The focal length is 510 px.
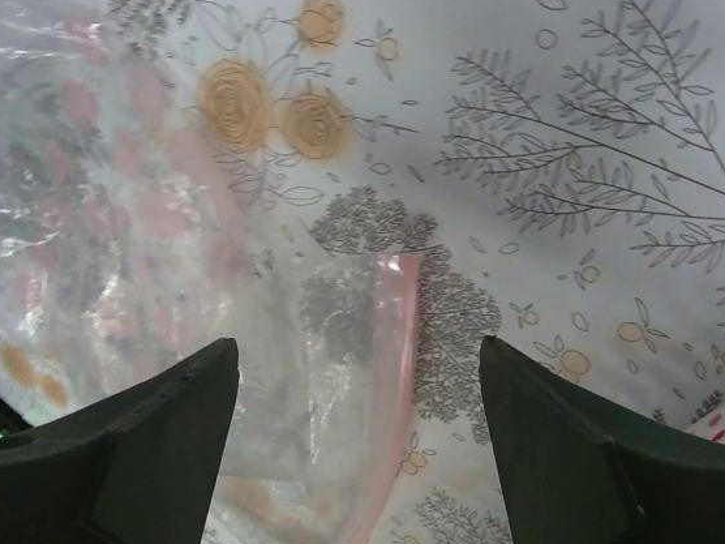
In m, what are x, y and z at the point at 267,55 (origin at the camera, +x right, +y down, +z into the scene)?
(-0.039, -0.088, 0.210)

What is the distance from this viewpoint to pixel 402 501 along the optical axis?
0.875ft

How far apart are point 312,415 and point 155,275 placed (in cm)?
11.7

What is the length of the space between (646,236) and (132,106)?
233 millimetres

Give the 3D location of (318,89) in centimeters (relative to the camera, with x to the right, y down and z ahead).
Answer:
(-1.7, -7.3, 20.6)

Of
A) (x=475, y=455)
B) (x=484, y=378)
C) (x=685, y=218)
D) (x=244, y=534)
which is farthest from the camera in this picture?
(x=244, y=534)

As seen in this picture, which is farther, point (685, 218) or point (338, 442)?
point (338, 442)

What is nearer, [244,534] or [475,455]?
[475,455]

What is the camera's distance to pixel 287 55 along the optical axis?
0.207m

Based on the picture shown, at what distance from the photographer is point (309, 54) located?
0.202 meters

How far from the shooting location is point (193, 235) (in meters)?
0.263

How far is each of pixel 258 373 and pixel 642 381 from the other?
0.607 feet

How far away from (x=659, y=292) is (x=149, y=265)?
248 mm

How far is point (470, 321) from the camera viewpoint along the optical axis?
214mm

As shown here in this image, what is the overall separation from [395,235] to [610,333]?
91 mm

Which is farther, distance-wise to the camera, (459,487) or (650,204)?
(459,487)

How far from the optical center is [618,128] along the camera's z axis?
0.166 metres

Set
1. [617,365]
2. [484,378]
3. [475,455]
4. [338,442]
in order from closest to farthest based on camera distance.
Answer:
[484,378] < [617,365] < [475,455] < [338,442]

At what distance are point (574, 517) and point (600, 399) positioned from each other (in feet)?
0.078

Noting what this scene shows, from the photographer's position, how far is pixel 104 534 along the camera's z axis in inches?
2.82

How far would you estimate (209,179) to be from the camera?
246 millimetres

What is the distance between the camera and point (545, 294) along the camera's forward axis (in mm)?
196

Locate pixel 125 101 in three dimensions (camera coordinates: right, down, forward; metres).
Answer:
(-0.116, -0.083, 0.250)
